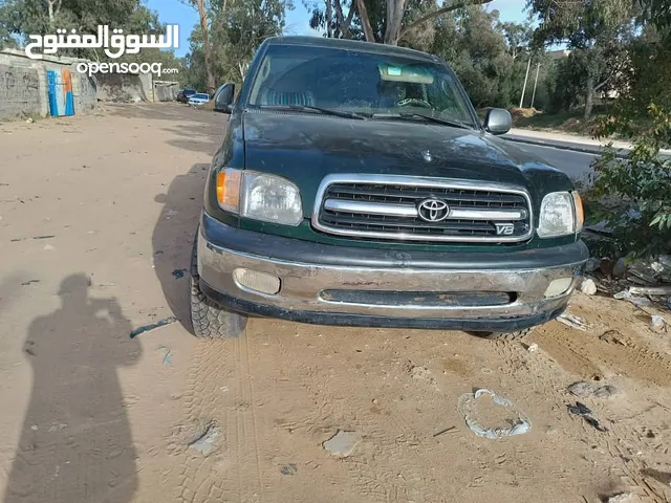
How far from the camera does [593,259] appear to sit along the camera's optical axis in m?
4.67

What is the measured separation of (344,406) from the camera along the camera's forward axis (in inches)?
101

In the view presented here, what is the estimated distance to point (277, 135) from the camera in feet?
8.89

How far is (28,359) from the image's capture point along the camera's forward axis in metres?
2.76

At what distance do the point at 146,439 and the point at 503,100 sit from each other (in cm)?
4612

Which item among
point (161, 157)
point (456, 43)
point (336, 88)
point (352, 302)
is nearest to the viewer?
point (352, 302)

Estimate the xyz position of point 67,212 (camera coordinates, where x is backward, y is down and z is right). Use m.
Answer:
(-5.66, -0.44, -3.01)

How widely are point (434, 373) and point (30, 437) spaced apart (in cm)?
204

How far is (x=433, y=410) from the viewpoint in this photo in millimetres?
2592

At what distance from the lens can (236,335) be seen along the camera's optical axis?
9.83ft

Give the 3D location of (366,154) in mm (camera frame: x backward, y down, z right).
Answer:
(-2479, -477, 152)

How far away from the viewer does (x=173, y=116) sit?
83.7 feet

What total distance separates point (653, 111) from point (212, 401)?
12.9ft

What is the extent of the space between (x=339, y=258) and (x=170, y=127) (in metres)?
18.1

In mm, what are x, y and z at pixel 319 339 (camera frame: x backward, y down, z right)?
(-3230, 561, -104)

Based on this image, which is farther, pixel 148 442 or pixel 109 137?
pixel 109 137

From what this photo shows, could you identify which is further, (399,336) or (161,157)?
(161,157)

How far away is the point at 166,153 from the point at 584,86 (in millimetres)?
32261

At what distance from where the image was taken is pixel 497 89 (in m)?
42.9

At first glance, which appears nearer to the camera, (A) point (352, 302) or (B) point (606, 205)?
(A) point (352, 302)

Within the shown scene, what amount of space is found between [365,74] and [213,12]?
152 ft

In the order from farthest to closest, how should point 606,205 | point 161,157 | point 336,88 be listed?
point 161,157 > point 606,205 > point 336,88

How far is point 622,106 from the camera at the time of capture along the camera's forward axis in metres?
4.47
